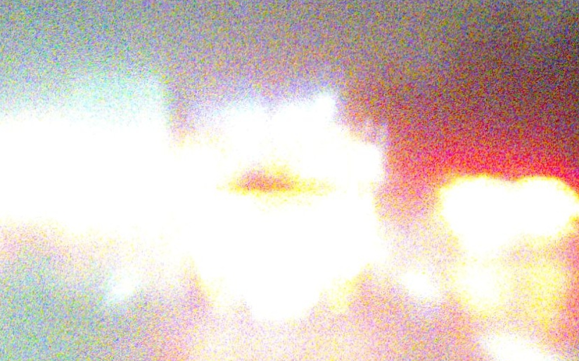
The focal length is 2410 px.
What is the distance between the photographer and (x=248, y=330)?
21.5 m

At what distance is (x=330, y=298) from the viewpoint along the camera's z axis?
21585 mm

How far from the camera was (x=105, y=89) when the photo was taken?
60995 mm

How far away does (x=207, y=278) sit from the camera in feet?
70.9

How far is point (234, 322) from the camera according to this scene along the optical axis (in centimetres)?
2152

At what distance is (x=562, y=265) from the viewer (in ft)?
124

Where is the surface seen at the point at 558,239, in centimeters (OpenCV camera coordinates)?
(423, 93, 3792)

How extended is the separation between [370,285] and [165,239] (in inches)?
1568

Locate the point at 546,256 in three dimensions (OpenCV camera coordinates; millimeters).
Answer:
(4045, 1190, 37889)

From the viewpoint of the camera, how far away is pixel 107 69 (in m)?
61.1

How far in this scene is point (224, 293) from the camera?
21577 millimetres

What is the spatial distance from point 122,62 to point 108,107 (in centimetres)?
122

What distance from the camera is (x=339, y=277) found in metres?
21.5

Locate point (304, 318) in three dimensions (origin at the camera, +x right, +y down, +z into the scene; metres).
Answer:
(0.14, 1.23, 21.53)

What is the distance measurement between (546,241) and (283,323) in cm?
1702
